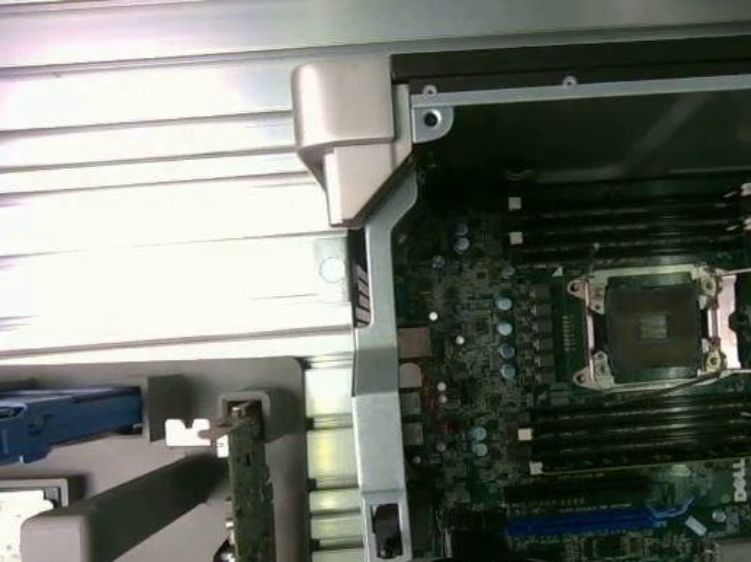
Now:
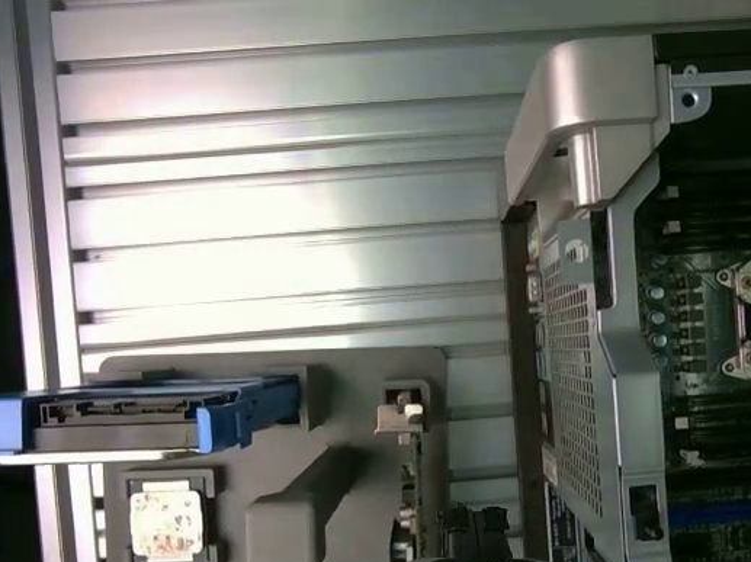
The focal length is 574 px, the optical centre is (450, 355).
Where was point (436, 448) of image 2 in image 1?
[293, 457]
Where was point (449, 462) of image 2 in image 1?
[309, 472]
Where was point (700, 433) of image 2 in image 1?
[545, 444]
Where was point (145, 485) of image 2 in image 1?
[0, 495]
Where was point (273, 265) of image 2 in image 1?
[133, 276]
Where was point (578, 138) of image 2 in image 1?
[327, 158]
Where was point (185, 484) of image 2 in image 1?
[39, 493]
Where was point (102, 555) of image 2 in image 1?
out of view
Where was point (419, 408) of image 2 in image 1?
[205, 424]
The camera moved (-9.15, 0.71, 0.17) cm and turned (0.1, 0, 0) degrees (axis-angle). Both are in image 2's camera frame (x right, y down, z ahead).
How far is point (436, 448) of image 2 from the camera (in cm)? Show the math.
In image 1: (293, 457)
Lens distortion: small
Without the rotation = (293, 457) rotated by (-0.1, 0, 0) degrees = (293, 458)
Shift in x = 293 − 436 = -143 px
Pixels from centre = 293 − 450 = -157 px
Depth = (focal length × move right − pixels from centre × move ahead) / shift = (574 × (-9.15) − (-157) × 0.17) / (-143) = (-5252.1 − (-26.69)) / (-143) = -5225.41 / (-143) = 36.5 cm
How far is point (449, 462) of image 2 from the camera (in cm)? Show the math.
In image 1: (309, 472)
Lens distortion: small
Without the rotation = (309, 472) rotated by (-0.1, 0, 0) degrees = (309, 473)
Shift in x = 309 − 449 = -140 px
Pixels from centre = 309 − 450 = -141 px
Depth = (focal length × move right − pixels from centre × move ahead) / shift = (574 × (-9.15) − (-141) × 0.17) / (-140) = (-5252.1 − (-23.97)) / (-140) = -5228.13 / (-140) = 37.3 cm
